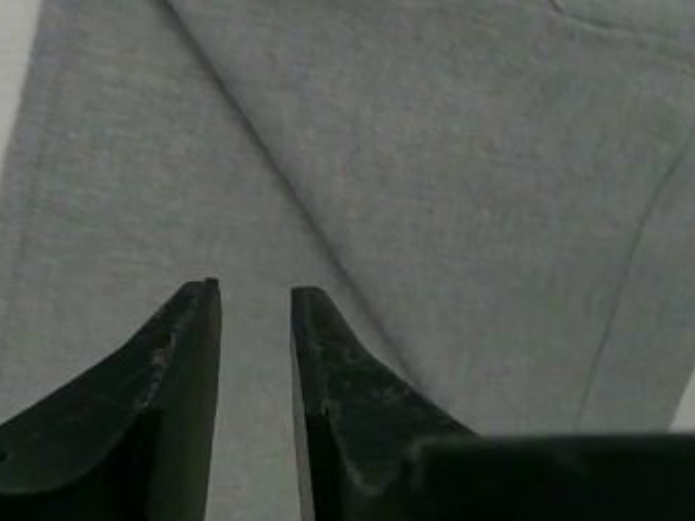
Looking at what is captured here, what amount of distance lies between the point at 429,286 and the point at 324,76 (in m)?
0.082

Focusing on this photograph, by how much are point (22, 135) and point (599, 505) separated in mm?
229

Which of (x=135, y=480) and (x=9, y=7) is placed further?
(x=9, y=7)

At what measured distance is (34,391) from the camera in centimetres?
25.9

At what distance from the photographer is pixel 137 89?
23.7 centimetres

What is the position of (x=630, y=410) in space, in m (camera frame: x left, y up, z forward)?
(-0.109, -0.058, 0.330)

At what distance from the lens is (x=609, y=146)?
28.6 centimetres

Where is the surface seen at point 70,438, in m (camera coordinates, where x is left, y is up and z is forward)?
(0.027, -0.017, 0.079)

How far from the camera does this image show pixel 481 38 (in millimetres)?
260

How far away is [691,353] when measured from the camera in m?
0.330

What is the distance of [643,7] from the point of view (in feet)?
0.891

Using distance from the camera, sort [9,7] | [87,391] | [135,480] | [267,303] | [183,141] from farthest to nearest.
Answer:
[267,303] > [183,141] > [9,7] > [87,391] > [135,480]

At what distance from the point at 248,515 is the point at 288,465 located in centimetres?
2.4

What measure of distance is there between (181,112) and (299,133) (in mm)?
37

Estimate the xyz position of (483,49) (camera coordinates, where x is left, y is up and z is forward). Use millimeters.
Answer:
(-43, 67, 261)

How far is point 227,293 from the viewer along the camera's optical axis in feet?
0.871

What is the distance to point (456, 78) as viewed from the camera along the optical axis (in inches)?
10.34

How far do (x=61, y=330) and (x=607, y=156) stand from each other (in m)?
0.191

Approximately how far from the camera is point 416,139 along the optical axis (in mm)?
266

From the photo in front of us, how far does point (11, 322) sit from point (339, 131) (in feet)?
0.387

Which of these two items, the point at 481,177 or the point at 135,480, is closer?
the point at 135,480

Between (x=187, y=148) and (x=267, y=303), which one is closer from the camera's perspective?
(x=187, y=148)

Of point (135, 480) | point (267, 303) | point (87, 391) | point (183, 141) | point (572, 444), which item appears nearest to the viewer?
point (572, 444)
